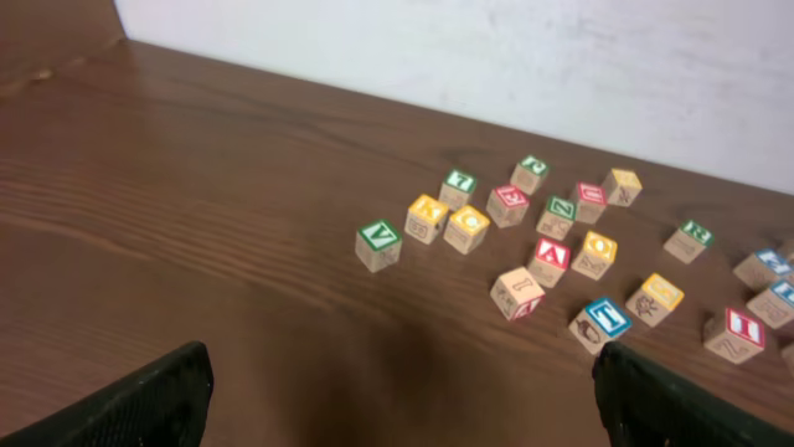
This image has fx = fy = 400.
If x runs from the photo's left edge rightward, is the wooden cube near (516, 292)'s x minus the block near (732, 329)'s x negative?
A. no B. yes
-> B.
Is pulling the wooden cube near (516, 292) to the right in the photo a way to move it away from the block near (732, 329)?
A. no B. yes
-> A.
